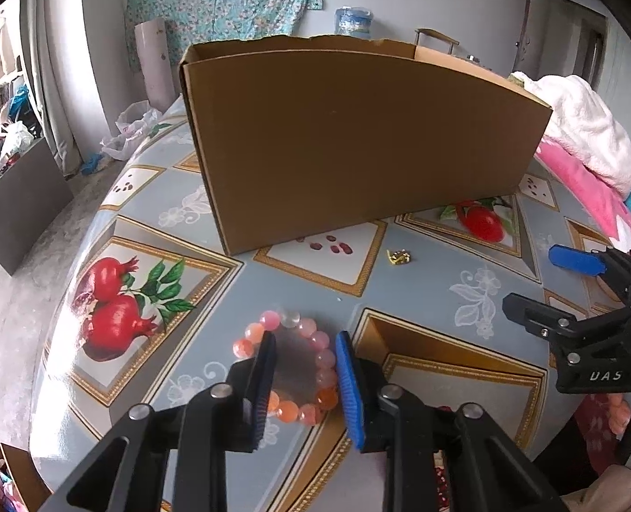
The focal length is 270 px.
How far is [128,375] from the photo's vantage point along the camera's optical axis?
10.7cm

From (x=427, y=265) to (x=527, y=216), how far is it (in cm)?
16.6

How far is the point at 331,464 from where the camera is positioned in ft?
0.300

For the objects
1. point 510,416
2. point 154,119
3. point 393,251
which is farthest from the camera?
point 154,119

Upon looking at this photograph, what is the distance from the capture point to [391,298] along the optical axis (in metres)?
0.148

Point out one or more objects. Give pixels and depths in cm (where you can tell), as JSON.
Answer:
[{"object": "dark box", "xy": [18, 205]}, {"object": "cardboard box", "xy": [363, 143], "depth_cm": 13.1}]

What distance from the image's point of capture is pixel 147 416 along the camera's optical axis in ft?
0.180

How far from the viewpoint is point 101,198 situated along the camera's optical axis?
940 millimetres

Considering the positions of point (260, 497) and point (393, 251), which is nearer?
point (260, 497)

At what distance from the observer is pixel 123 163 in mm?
1126

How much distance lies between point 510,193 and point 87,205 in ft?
4.720

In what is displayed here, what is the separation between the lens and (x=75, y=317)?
12.3cm

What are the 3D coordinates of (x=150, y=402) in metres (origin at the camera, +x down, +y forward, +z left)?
(0.071, 0.101, 0.081)

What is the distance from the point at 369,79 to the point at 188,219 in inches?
5.97

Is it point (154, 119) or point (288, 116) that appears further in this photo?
point (154, 119)

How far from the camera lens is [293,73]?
3.61 inches

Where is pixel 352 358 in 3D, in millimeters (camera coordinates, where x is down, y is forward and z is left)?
(38, 97, -14)

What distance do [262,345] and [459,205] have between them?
0.200 metres
